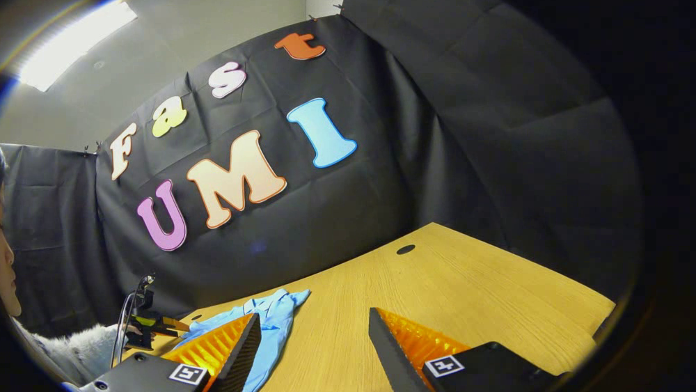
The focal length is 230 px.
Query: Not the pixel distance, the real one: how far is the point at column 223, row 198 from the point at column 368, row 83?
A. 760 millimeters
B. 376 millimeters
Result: A. 760 millimeters
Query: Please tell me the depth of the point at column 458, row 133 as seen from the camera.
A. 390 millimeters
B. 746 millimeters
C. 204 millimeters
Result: B. 746 millimeters
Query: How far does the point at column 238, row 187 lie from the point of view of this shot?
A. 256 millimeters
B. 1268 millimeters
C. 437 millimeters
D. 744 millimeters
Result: D. 744 millimeters
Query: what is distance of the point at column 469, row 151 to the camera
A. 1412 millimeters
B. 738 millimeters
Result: B. 738 millimeters
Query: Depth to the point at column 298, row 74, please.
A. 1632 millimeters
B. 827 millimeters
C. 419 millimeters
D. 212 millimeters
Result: B. 827 millimeters
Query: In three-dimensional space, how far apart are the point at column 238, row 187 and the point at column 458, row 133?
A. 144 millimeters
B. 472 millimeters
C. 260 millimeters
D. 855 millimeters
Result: D. 855 millimeters
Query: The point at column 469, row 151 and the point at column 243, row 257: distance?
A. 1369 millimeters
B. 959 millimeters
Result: B. 959 millimeters
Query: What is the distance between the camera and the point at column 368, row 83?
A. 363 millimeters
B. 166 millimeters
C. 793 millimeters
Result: C. 793 millimeters
